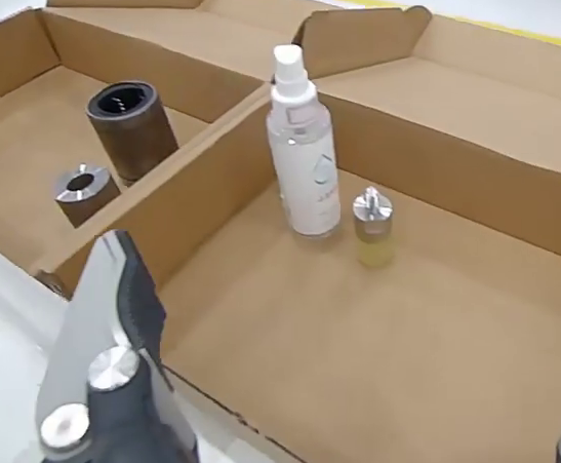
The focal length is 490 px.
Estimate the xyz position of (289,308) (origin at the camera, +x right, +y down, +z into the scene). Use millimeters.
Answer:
(4, 50, 332)

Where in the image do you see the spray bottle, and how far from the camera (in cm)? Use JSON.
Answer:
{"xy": [303, 168], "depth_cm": 31.7}

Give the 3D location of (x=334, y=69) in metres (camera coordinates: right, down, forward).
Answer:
(0.041, -0.139, 0.420)

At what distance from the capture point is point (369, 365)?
0.966 feet

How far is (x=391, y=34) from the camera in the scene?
1.562 ft

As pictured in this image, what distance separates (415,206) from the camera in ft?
1.218

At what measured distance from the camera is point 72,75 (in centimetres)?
57.6

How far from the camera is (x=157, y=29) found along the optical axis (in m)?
0.520

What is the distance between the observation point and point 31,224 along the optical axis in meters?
0.428

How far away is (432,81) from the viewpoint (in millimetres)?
428

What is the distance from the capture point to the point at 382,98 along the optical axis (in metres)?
0.372

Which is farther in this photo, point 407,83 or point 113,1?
point 113,1

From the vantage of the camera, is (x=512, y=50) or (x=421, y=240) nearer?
(x=421, y=240)

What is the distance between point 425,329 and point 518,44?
1.145ft

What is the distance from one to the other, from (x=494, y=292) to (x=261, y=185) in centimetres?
20.0

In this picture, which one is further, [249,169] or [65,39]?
[65,39]

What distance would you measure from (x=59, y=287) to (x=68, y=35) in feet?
1.125

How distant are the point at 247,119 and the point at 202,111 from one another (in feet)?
0.399
